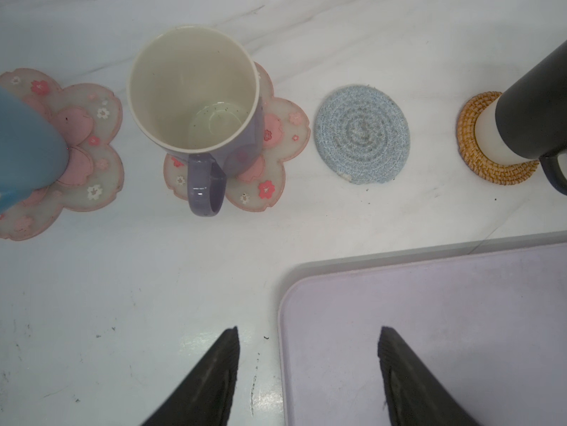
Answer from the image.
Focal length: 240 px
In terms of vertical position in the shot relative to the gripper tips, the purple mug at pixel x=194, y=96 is further up.
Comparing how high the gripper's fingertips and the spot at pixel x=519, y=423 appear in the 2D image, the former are higher.
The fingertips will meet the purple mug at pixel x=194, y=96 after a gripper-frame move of 0.11 m left, 0.07 m up and 0.18 m forward.
